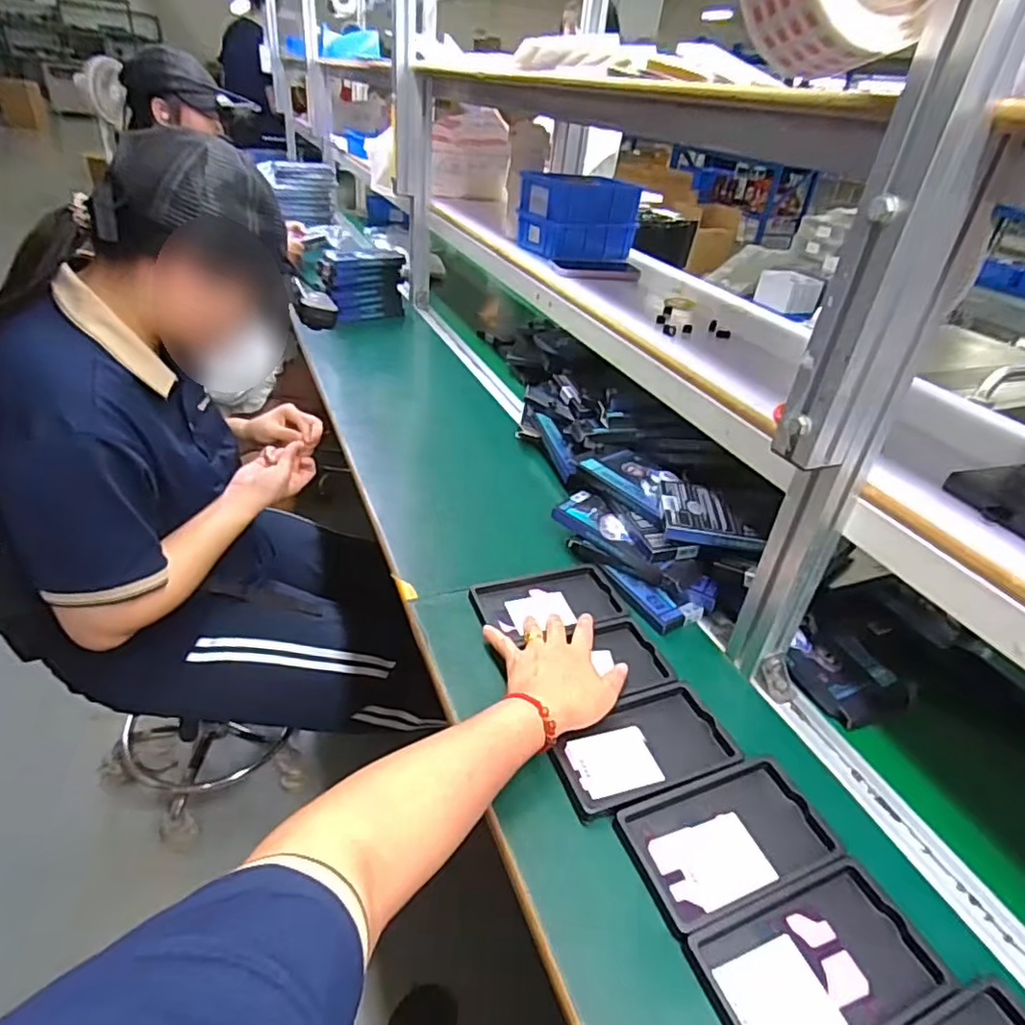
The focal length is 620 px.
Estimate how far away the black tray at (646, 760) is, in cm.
54.6
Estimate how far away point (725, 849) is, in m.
0.479
